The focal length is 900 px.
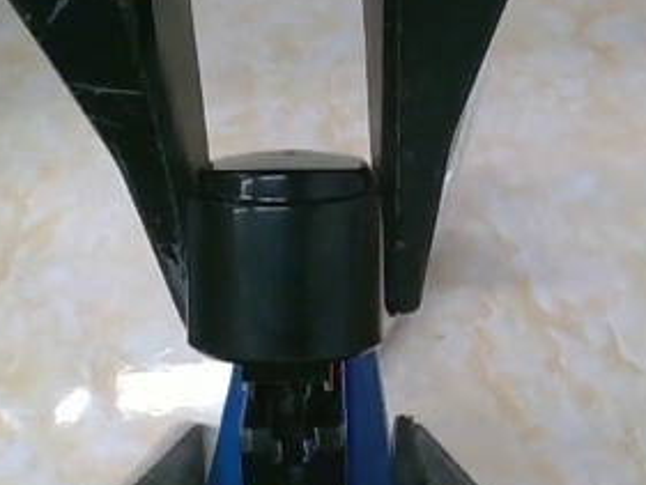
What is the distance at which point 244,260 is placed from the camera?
118 millimetres

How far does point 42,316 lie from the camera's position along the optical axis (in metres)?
0.412

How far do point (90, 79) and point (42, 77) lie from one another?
40.5 centimetres

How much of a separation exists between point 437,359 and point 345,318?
28.4 cm

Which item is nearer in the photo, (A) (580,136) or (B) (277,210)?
(B) (277,210)

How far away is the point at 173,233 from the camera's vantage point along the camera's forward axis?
0.134m

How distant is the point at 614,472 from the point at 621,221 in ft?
0.424

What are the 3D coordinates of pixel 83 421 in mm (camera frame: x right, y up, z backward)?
(-102, -77, -382)

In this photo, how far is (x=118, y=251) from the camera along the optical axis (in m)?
0.431

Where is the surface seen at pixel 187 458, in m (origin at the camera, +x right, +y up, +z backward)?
(-0.019, -0.030, -0.124)

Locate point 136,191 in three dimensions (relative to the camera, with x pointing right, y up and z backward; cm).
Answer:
(-2.6, 0.7, -12.9)

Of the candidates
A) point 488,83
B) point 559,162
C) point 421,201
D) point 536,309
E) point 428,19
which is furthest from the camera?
point 488,83

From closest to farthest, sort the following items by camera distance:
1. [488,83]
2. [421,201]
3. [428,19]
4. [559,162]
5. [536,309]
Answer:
[428,19] < [421,201] < [536,309] < [559,162] < [488,83]

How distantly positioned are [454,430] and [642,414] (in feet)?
0.270

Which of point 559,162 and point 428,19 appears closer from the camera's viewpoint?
point 428,19

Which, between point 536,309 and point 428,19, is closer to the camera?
point 428,19

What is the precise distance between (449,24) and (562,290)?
0.322m

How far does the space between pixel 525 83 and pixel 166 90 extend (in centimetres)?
39.5

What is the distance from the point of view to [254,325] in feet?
0.388

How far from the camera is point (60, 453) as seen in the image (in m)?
0.374

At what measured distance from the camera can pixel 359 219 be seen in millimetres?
120

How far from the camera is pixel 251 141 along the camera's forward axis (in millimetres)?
468

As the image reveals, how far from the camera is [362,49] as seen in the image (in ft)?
1.653
